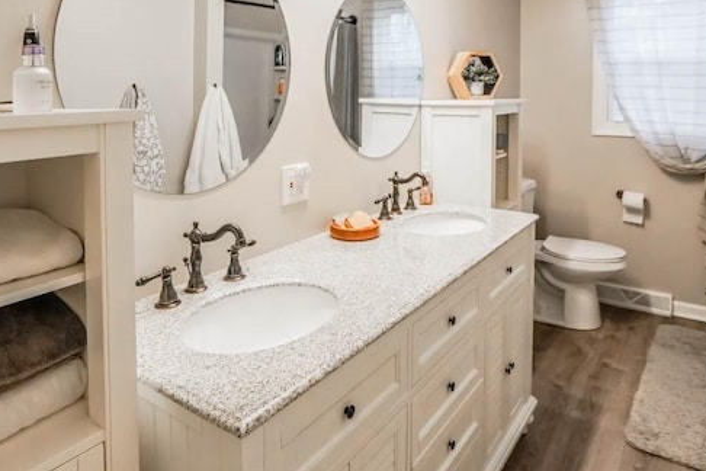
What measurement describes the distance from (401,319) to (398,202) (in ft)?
3.85

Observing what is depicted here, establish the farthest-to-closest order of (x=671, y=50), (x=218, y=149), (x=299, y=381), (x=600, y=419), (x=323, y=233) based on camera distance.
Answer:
(x=671, y=50)
(x=600, y=419)
(x=323, y=233)
(x=218, y=149)
(x=299, y=381)

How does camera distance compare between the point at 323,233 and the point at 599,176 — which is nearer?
the point at 323,233

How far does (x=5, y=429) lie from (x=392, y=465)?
2.65ft

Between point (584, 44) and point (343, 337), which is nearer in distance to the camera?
point (343, 337)

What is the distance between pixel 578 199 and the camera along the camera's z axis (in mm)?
3736

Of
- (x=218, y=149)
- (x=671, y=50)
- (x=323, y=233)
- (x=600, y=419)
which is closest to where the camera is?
(x=218, y=149)

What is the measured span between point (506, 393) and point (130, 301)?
59.6 inches

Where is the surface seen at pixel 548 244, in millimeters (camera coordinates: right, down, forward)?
(1156, 57, 3428)

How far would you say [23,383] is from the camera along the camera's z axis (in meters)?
0.87

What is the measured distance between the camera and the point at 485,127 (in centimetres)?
253

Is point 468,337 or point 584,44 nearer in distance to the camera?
point 468,337

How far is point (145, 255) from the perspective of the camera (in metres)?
1.38

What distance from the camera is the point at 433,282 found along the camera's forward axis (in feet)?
4.82

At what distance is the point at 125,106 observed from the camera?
1289mm

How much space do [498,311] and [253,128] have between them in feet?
3.23

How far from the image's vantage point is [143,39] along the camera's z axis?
1.32 m

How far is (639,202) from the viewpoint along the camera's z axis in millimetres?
3467

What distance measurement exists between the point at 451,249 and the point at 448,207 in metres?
0.74

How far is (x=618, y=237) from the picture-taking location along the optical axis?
11.9 ft

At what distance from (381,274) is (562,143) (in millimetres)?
2623

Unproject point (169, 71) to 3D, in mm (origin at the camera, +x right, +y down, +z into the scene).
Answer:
(-444, -394, 1393)

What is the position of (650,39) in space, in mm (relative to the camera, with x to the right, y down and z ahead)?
(1686, -1108, 3321)
